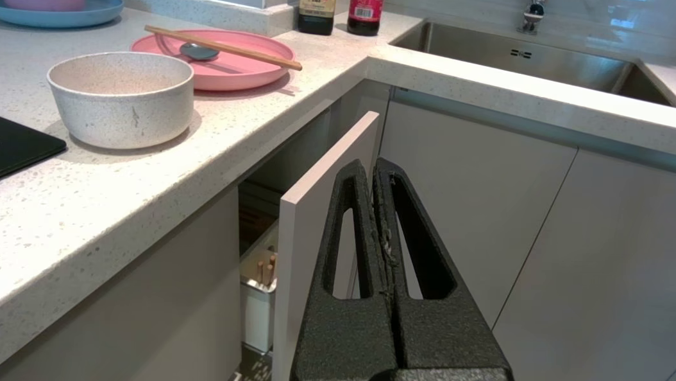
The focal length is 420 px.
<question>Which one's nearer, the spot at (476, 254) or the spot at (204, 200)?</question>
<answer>The spot at (204, 200).</answer>
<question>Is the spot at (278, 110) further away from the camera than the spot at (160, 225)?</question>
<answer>Yep.</answer>
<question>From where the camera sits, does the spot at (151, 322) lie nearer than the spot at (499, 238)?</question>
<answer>Yep.</answer>
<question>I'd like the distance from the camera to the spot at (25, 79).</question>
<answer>About 446 mm.</answer>
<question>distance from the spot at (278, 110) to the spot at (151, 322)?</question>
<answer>About 249 mm.</answer>
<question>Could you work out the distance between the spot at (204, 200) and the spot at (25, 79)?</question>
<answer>About 268 mm.</answer>
